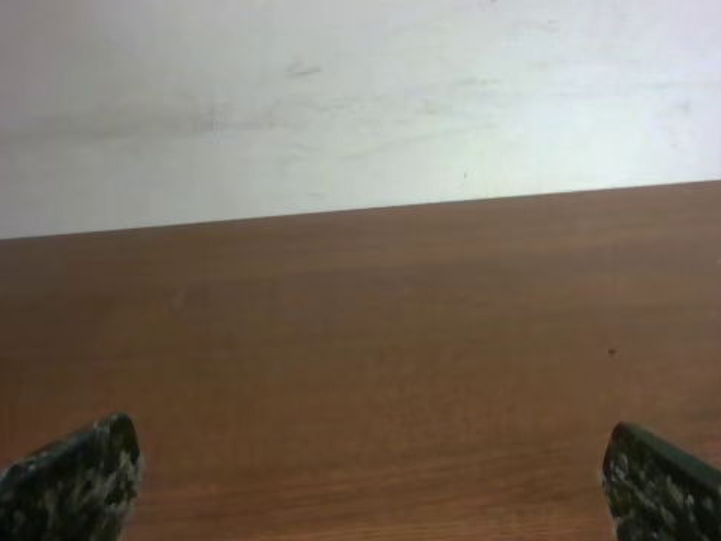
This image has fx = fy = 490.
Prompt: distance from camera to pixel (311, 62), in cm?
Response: Around 54.5 cm.

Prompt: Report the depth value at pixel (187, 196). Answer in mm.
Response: Around 621 mm.

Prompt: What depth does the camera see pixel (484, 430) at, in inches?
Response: Around 12.0 in.

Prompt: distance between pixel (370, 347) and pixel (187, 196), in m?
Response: Around 0.360 m.

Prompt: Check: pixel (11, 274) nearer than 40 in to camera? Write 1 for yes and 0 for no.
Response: 1

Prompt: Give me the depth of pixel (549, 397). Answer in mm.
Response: Around 323 mm.

